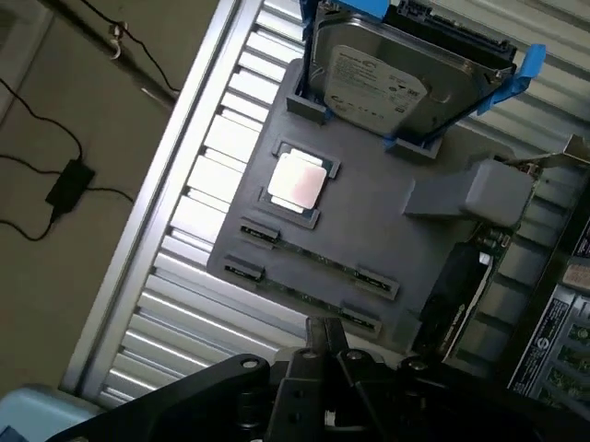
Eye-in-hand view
how far away is the point at (222, 183) from the camera in this shot
No need to be exact. Use a full sentence.
By my estimate, the point at (222, 183) is 33 cm from the camera.
The small black power adapter seen at (70, 182) and the point at (551, 363): which of them is farther from the lens? Use a full sentence.
For the small black power adapter seen at (70, 182) versus the point at (551, 363), the deeper object is the small black power adapter seen at (70, 182).
Do you think the tan floor seen at (55, 304) or the point at (266, 116) is closer to the camera? Use a full sentence.
Of the tan floor seen at (55, 304) and the point at (266, 116), nearest the camera position is the point at (266, 116).
